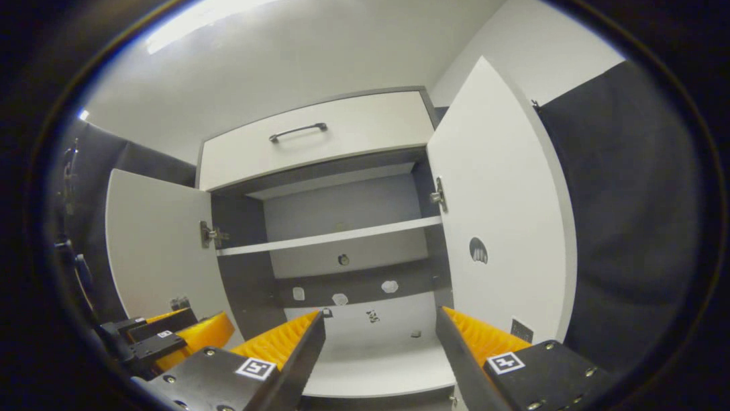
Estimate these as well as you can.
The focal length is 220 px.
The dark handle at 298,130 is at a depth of 359 millimeters.
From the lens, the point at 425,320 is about 535 millimeters away.
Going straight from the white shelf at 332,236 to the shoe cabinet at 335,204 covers 247 millimeters.
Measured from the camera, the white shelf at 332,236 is 340 millimeters away.
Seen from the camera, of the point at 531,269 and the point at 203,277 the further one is the point at 203,277.
